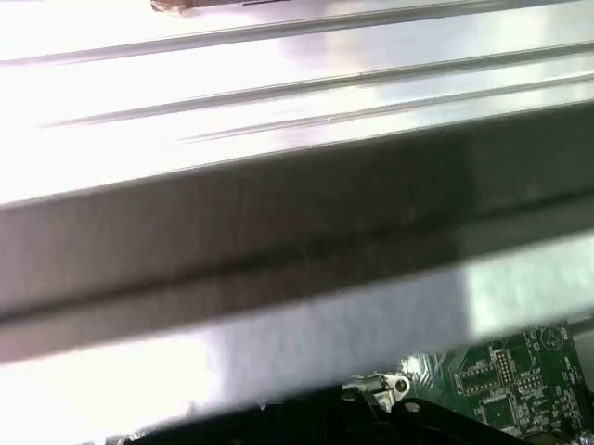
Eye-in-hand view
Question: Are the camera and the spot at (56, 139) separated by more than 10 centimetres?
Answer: yes

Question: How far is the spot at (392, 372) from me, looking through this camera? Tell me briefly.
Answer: Maybe 17.6 centimetres.

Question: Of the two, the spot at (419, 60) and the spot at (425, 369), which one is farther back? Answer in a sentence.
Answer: The spot at (419, 60) is further.

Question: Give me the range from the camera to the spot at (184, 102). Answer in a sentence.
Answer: It's roughly 20.4 centimetres from the lens.

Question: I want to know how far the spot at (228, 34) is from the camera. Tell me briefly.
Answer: Roughly 21.3 centimetres.

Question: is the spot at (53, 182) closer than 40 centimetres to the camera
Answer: yes

